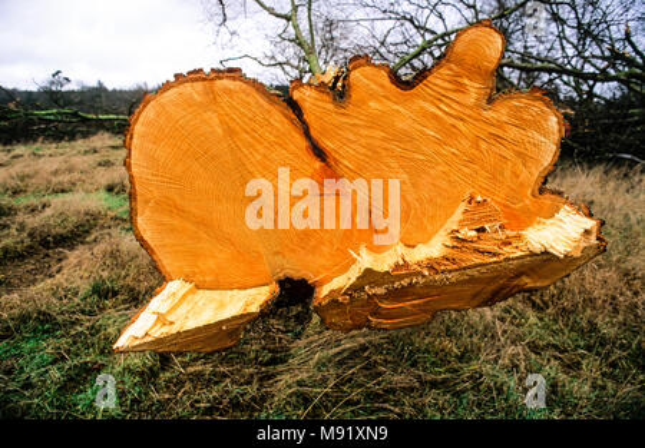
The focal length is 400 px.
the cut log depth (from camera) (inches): 32.5
